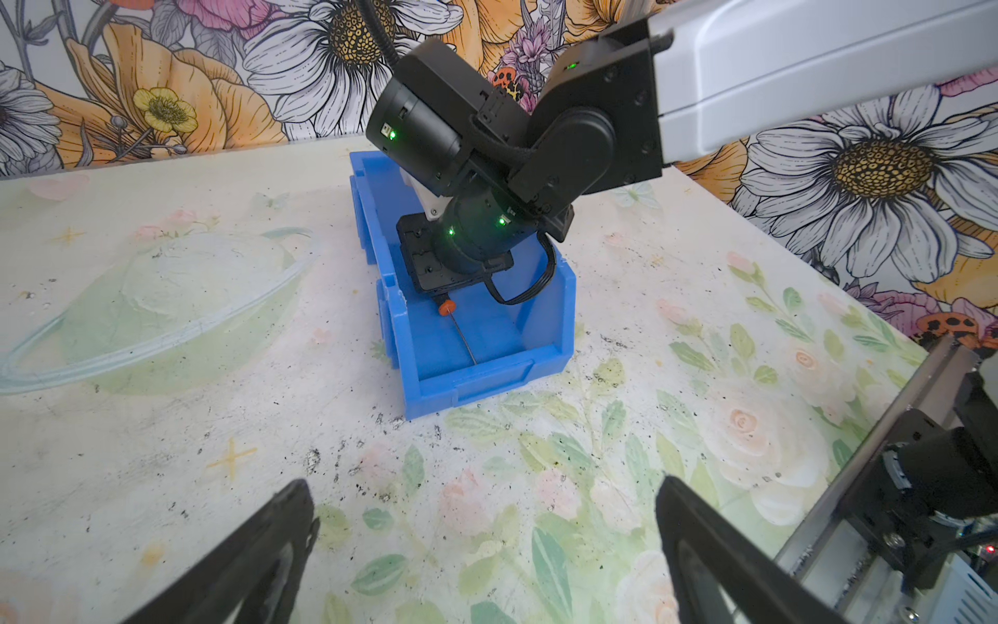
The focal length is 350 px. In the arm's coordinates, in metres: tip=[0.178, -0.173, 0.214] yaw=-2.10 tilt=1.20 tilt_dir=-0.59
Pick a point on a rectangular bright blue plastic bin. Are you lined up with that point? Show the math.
Rectangular bright blue plastic bin: at (521, 339)
Where the gripper would land if it went straight down: (440, 586)
Offset right in the image ≈ 0.071 m
Offset up in the image ≈ 0.202 m
Image right, in the arm's axes = (cos(yaw), sin(yaw)) = (cos(-2.10), sin(-2.10)) = (-0.505, -0.863)
Image up, in the arm's axes = (-sin(yaw), cos(yaw)) = (0.863, -0.505)
Move = offset right * image right + offset up * image up = 0.071 * (-0.505, -0.863) + 0.202 * (0.863, -0.505) = (0.138, -0.163) m
New position = tip + move = (0.178, -0.173) + (0.138, -0.163) = (0.316, -0.336) m
Distance to move = sqrt(0.138^2 + (-0.163)^2) = 0.214 m
Lined up (within 0.02 m)? 0.214 >= 0.02, so no
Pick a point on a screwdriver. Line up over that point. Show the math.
Screwdriver: at (448, 306)
Where the gripper would land if it went straight down: (440, 586)
Offset right in the image ≈ -0.011 m (as if seen from straight overhead; perspective puts the point's pixel right of the landing spot)
Offset up in the image ≈ 0.230 m
Image right, in the arm's axes = (cos(yaw), sin(yaw)) = (cos(-2.10), sin(-2.10)) = (-0.505, -0.863)
Image up, in the arm's axes = (-sin(yaw), cos(yaw)) = (0.863, -0.505)
Move = offset right * image right + offset up * image up = -0.011 * (-0.505, -0.863) + 0.230 * (0.863, -0.505) = (0.204, -0.107) m
New position = tip + move = (0.178, -0.173) + (0.204, -0.107) = (0.382, -0.280) m
Distance to move = sqrt(0.204^2 + (-0.107)^2) = 0.230 m
Lined up before moving (within 0.02 m)? 0.230 >= 0.02, so no
